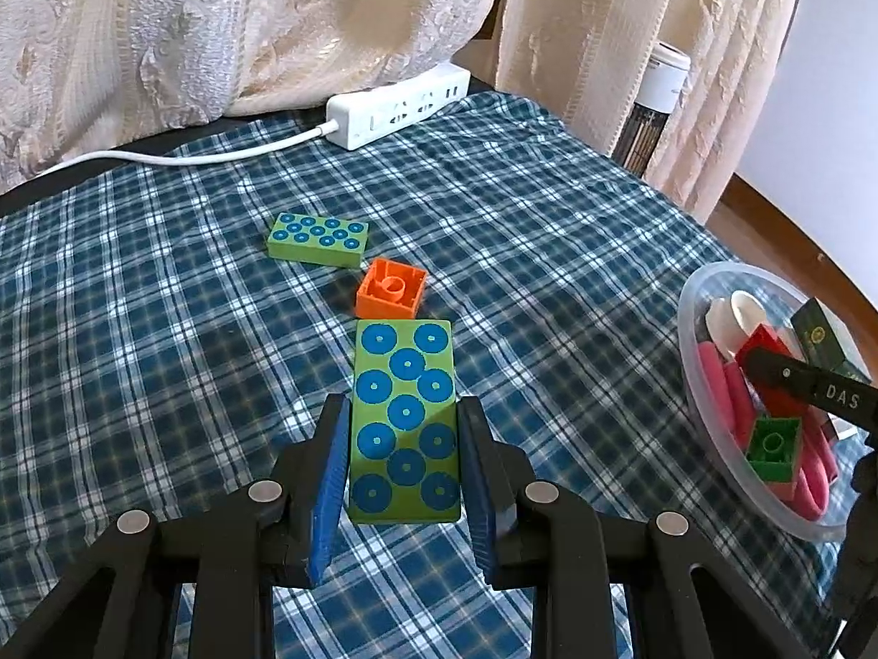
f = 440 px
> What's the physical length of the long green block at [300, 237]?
62 mm.
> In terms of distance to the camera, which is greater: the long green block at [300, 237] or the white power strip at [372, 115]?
The white power strip.
